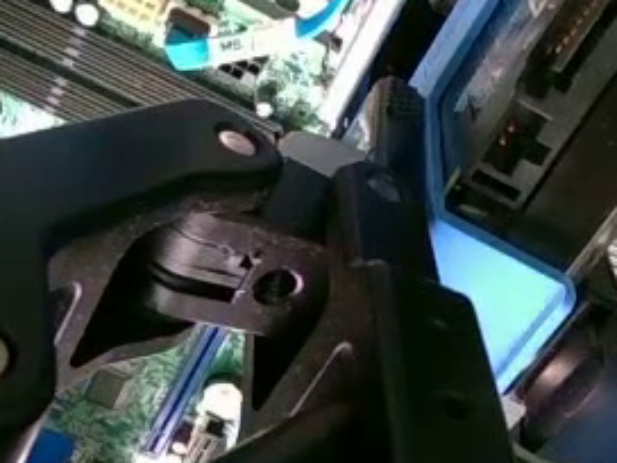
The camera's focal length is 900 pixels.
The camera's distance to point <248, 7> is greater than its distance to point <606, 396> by 19.5cm.
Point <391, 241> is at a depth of 10.5cm.
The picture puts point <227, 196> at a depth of 10.4cm.
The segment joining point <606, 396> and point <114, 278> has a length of 6.5cm.
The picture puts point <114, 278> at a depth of 10.6cm.
